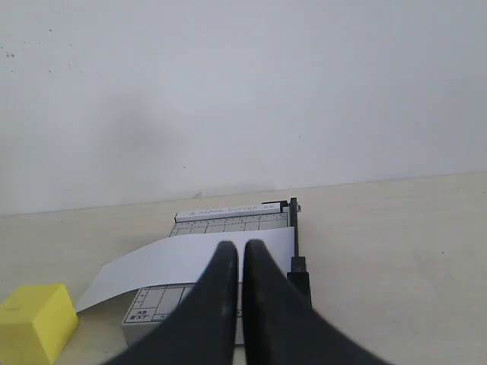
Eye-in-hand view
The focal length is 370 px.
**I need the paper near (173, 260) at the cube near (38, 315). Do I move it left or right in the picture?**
left

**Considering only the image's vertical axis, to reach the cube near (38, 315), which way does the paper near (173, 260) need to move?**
down

